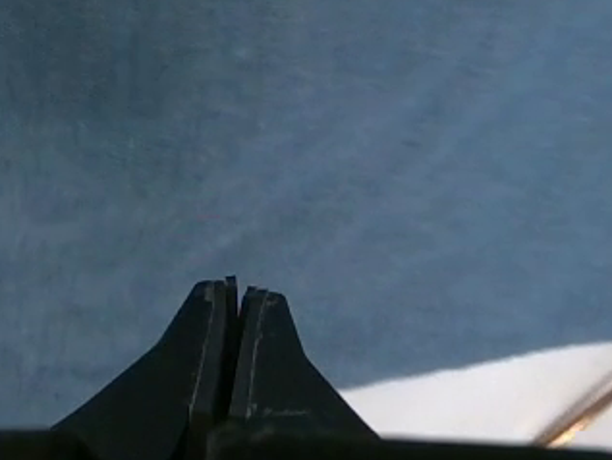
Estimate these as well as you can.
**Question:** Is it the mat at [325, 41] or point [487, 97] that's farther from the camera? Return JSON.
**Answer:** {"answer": "point [487, 97]"}

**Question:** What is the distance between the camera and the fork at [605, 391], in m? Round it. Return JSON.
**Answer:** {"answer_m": 0.41}

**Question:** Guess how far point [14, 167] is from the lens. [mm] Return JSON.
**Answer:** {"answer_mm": 173}

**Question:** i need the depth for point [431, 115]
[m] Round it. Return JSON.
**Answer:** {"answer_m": 0.23}

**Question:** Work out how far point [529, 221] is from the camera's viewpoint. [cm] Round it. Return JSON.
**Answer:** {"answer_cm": 28}

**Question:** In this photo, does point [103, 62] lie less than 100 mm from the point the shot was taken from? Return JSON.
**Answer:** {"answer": false}

